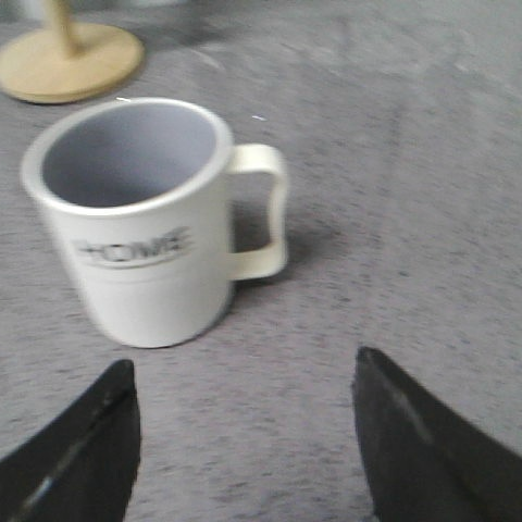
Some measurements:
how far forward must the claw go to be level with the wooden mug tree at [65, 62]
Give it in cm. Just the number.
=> 38.9
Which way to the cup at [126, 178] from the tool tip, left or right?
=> left
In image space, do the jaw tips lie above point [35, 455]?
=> yes
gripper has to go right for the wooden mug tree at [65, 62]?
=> no
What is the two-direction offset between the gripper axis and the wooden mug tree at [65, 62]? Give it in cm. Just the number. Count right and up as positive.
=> -15.5, 5.8
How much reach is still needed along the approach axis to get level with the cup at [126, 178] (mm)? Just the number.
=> 168
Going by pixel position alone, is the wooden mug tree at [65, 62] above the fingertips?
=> yes
